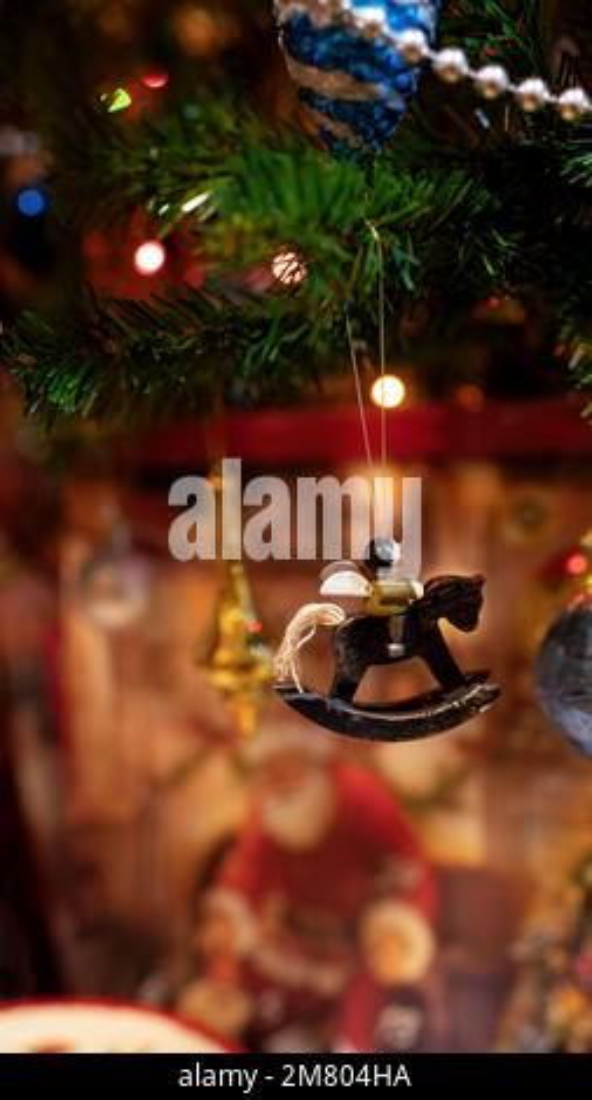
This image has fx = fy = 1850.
How far does the camera sit from the rocking horse rocker base? Roughly is fine. -> ~56cm
Distance from the horse tail made of thread at column 303, row 635 to the wooden rocking horse ornament at column 387, row 644? Roughly is fine. -> ~3cm
How far does the hanging string at column 382, row 335 lie from the point of view of this shot? Roughly is fine. -> ~57cm
Does a 11cm opening suffice to grasp the wooden rocking horse ornament at column 387, row 644 across its width? -> Yep
Which has the lower depth value, the golden ornament with tassel at column 237, row 651 or the horse tail made of thread? -> The horse tail made of thread
